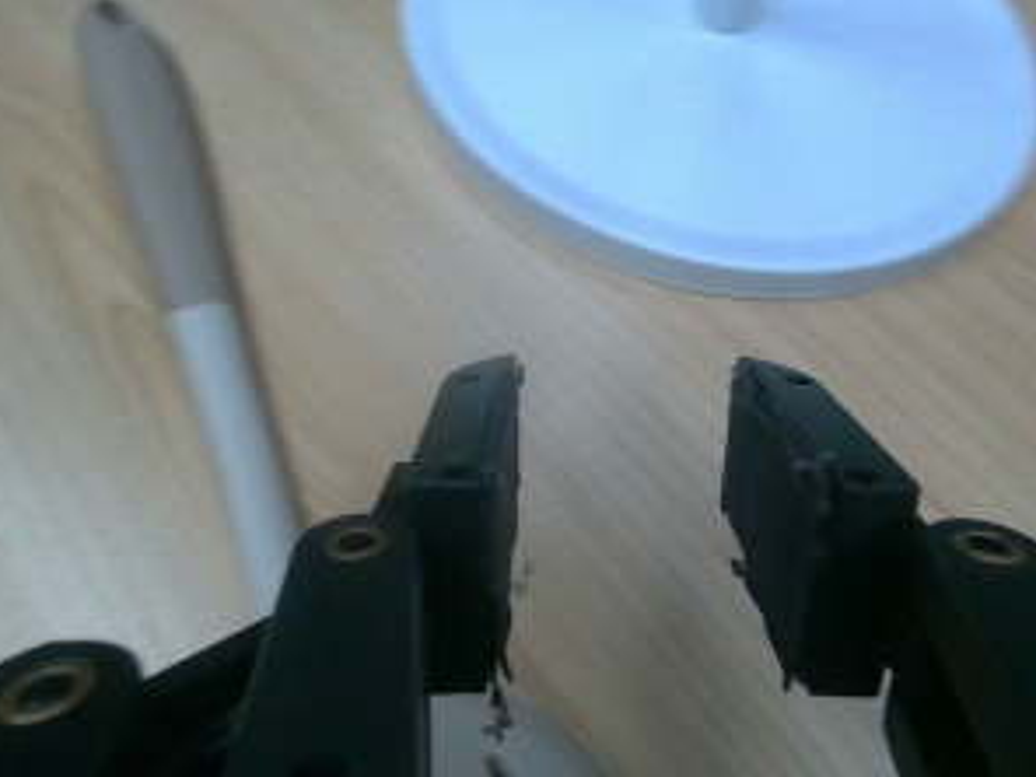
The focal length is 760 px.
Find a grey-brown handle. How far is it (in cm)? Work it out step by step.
Location: (134, 82)
Edge pixels: (118, 168), (200, 138)
Size in pixels = √((200 - 118)² + (168 - 138)²) = 87 px
Physical size ≈ 2.3 cm
Distance = focal length · physical size / size in pixels = 760 · 2.3 / 87 = 20.1 cm
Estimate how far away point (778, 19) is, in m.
0.250
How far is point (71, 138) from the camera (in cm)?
21.5
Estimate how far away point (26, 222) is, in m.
0.201
